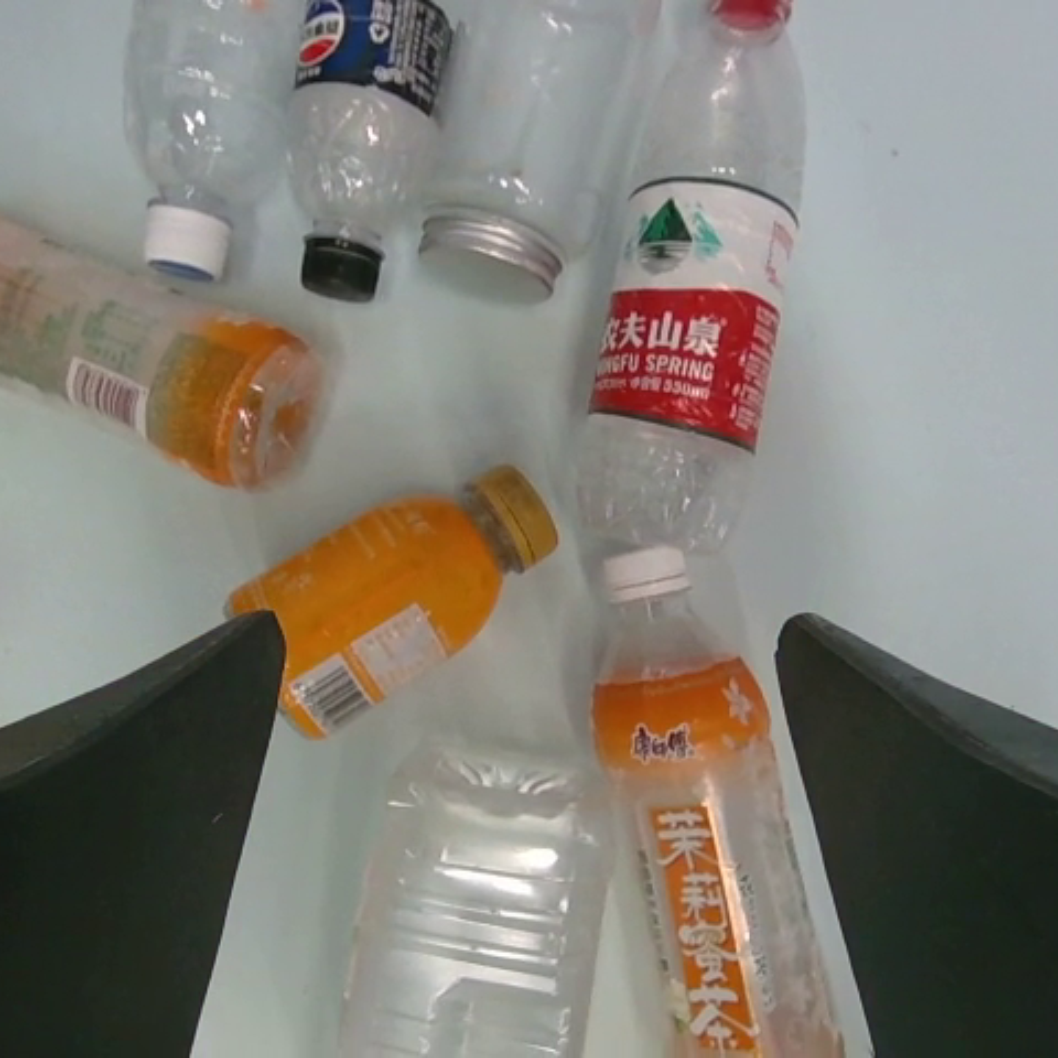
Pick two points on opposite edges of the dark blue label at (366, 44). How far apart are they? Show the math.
True size ≈ 5.5 cm
Edges: (302, 31), (446, 61)
Size in pixels = sqrt((446 - 302)^2 + (61 - 31)^2) = 147 px
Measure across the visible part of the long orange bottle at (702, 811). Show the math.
True size ≈ 5.5 cm
Edges: (625, 829), (780, 794)
Size in pixels = sqrt((780 - 625)^2 + (829 - 794)^2) = 159 px
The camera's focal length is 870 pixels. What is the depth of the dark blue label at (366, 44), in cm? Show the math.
Depth = focal length * true size / size in pixels = 870 * 5.5 / 147 = 32.6 cm
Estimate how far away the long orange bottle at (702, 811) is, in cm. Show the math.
Depth = focal length * true size / size in pixels = 870 * 5.5 / 159 = 30.1 cm
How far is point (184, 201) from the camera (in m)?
0.33
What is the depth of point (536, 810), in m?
0.29
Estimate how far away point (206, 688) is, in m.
0.12
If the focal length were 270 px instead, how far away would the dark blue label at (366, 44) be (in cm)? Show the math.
Depth = focal length * true size / size in pixels = 270 * 5.5 / 147 = 10.1 cm
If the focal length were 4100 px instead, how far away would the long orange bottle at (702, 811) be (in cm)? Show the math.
Depth = focal length * true size / size in pixels = 4100 * 5.5 / 159 = 141.8 cm
